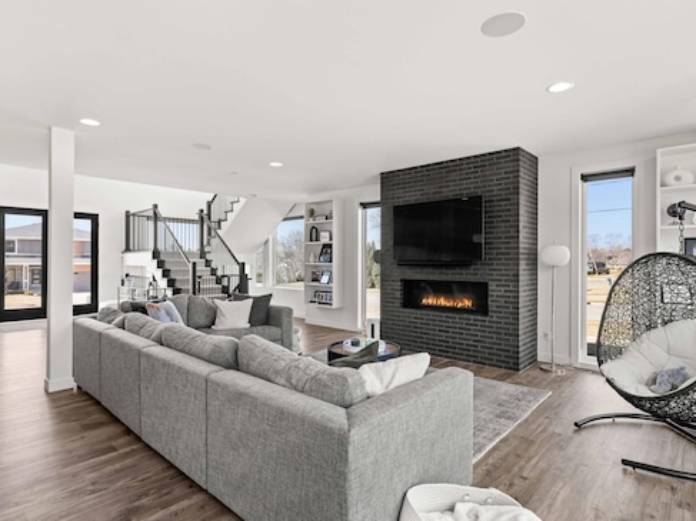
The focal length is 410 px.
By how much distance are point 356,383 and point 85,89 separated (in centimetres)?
296

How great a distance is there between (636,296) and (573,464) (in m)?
1.56

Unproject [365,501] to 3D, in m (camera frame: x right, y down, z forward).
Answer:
(0.06, 0.90, 1.52)

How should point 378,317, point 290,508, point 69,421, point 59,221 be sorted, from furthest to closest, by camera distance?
point 378,317 > point 59,221 > point 69,421 > point 290,508

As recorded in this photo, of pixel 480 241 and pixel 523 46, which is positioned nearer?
pixel 523 46

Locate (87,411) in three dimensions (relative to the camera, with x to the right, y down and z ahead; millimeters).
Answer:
(-2141, 1251, 3410)

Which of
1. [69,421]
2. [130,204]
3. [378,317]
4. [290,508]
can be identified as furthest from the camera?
[130,204]

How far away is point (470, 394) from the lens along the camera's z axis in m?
2.17

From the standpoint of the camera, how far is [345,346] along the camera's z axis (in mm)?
4178

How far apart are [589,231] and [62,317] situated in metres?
5.65

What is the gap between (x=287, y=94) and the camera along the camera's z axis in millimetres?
3204

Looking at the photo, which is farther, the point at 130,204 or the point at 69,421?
the point at 130,204

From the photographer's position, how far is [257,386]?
6.34ft

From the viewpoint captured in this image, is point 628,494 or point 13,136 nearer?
point 628,494

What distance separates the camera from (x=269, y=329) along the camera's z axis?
514 centimetres

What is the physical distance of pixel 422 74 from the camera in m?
2.85

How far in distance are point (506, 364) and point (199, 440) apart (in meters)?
3.63

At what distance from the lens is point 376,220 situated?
7.29 meters

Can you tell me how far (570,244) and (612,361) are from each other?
2059mm

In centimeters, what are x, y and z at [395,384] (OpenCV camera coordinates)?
(22, 58, 192)

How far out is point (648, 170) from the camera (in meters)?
4.33

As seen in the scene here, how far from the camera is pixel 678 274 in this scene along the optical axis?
308cm

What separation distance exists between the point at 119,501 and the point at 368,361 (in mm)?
1500
